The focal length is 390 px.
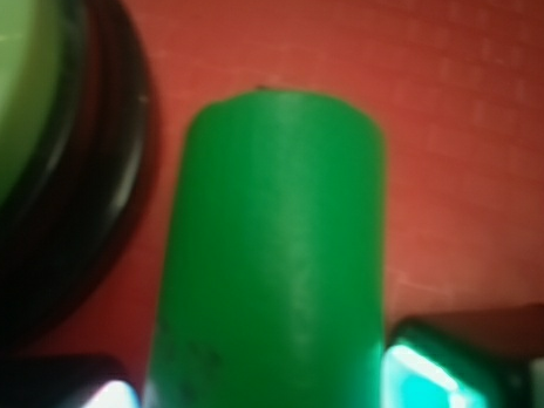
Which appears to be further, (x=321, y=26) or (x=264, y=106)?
(x=321, y=26)

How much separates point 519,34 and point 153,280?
0.09 metres

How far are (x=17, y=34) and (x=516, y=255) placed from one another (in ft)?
0.27

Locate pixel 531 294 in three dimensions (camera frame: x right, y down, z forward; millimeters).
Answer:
(45, 15, 63)

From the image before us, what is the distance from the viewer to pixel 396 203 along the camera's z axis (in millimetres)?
68

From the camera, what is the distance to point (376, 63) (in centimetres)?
7.7

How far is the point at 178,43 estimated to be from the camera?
77 mm

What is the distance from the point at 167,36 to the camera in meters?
0.08

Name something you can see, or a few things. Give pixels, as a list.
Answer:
- cylinder [274, 255]

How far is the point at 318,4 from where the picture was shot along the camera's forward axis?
8.1 cm

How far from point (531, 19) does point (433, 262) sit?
0.203 feet

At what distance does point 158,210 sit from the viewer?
7.3 cm

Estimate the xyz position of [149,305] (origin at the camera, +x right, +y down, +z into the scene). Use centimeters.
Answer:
(-2.2, 1.8, 6.7)

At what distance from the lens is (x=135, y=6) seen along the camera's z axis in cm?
8.0

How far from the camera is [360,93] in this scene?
75 millimetres

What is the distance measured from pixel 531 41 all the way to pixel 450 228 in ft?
0.16
